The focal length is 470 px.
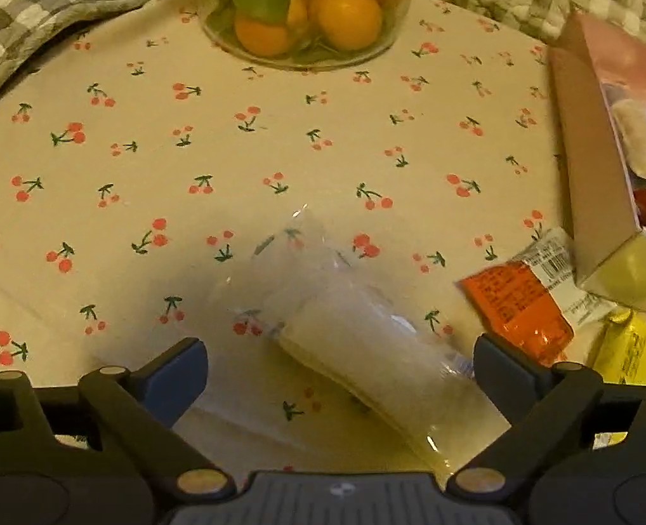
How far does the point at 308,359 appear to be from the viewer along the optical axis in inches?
6.43

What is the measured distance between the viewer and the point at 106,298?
172 millimetres

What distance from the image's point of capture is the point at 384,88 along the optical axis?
9.90 inches

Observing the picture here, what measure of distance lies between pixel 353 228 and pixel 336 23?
122mm

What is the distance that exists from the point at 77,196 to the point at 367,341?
14.2 cm

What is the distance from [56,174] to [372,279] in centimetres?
15.3

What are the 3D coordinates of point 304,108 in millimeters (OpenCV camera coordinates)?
(-10, -79, 236)

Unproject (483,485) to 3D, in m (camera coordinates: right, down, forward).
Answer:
(0.022, 0.032, 0.059)

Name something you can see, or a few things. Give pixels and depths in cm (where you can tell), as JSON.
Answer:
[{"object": "table", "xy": [91, 183], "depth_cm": 19.7}, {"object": "clear packet", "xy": [382, 361]}]

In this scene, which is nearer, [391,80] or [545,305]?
[545,305]

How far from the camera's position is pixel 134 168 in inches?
8.04

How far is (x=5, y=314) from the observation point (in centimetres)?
16.0

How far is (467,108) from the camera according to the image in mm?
252

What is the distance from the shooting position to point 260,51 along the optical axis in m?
0.239

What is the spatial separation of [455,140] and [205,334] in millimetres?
160

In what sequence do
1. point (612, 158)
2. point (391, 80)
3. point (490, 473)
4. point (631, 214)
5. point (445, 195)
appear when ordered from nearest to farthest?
point (490, 473) < point (631, 214) < point (612, 158) < point (445, 195) < point (391, 80)

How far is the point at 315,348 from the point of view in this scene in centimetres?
16.3

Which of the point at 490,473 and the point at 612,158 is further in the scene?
the point at 612,158
